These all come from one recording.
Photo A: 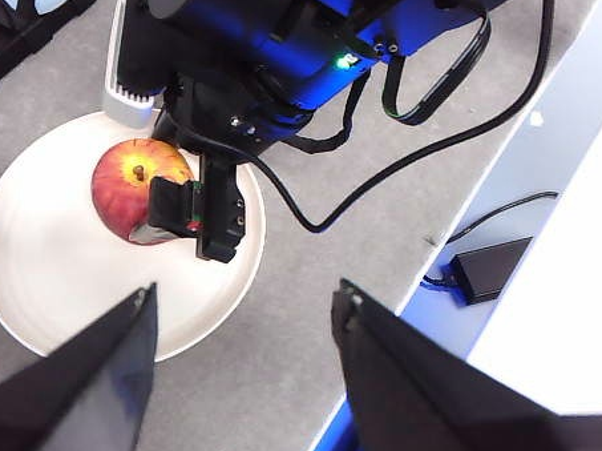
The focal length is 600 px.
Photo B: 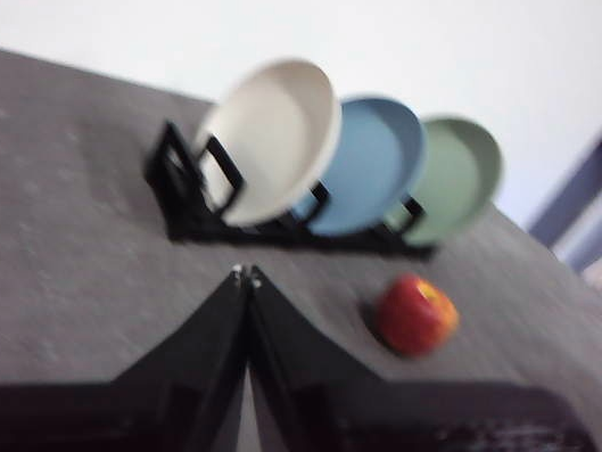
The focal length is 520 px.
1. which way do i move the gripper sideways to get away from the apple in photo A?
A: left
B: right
B
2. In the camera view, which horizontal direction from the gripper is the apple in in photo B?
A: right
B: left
A
